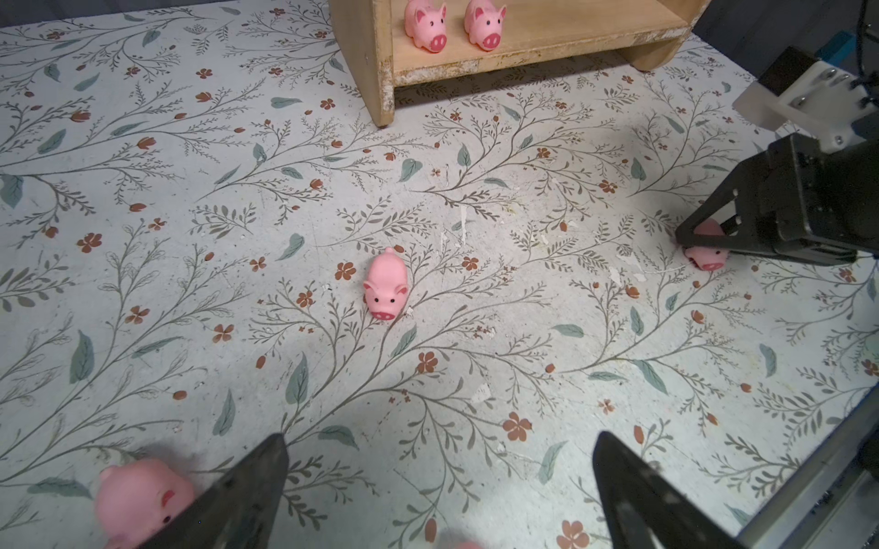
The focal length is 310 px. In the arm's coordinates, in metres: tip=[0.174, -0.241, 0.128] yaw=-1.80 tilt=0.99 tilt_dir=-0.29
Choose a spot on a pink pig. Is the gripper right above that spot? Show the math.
Pink pig: pixel (144, 494)
Going straight down, the gripper lands at: (420, 460)
Error right in the image ≈ -0.140 m
Error up in the image ≈ -0.014 m
Image right, in the arm's axes = (cos(yaw), sin(yaw)) = (cos(-1.80), sin(-1.80)) = (-0.227, -0.974)
Image up, in the arm's axes = (-sin(yaw), cos(yaw)) = (0.974, -0.227)
Move = error right × image right + error up × image up = -0.140 × (-0.227, -0.974) + (-0.014) × (0.974, -0.227) = (0.018, 0.140) m
Target = tip + move = (0.174, -0.241) + (0.018, 0.140) = (0.192, -0.101) m
Distance to move = √(0.018² + 0.140²) = 0.141 m
Lined up (within 0.02 m)? 0.141 ≥ 0.02, so no
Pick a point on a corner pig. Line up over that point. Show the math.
Corner pig: pixel (425, 19)
Going straight down, the gripper lands at: (420, 460)
Error right in the image ≈ -0.006 m
Error up in the image ≈ 0.314 m
Image right, in the arm's axes = (cos(yaw), sin(yaw)) = (cos(-1.80), sin(-1.80)) = (-0.227, -0.974)
Image up, in the arm's axes = (-sin(yaw), cos(yaw)) = (0.974, -0.227)
Move = error right × image right + error up × image up = -0.006 × (-0.227, -0.974) + 0.314 × (0.974, -0.227) = (0.307, -0.065) m
Target = tip + move = (0.174, -0.241) + (0.307, -0.065) = (0.481, -0.306) m
Distance to move = √(0.307² + (-0.065)²) = 0.314 m
Lined up before the move (within 0.02 m)? 0.314 ≥ 0.02, so no
